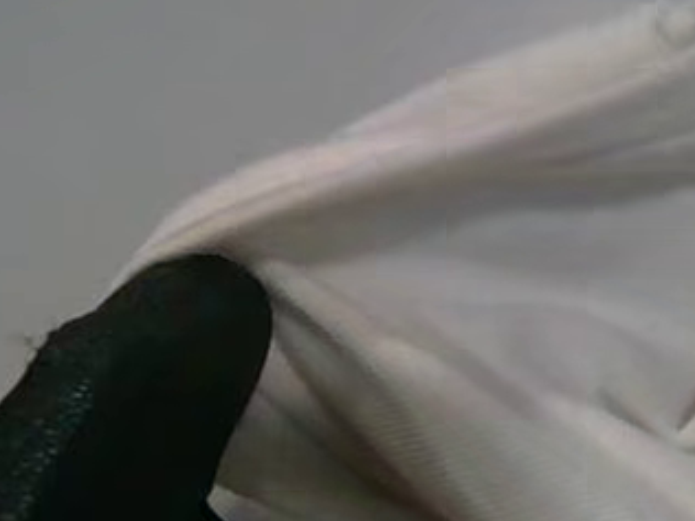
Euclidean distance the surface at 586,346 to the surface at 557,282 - 9 mm.
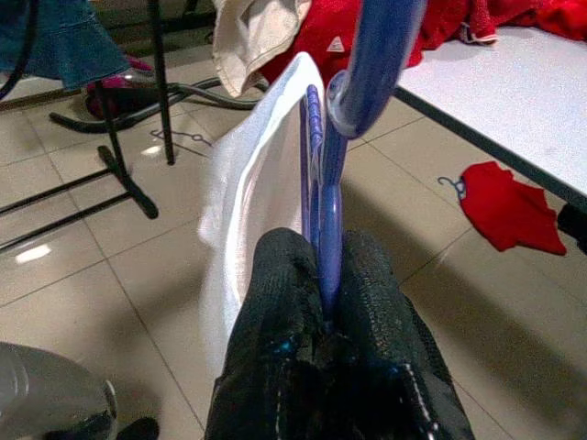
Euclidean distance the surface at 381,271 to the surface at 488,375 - 1004 mm.
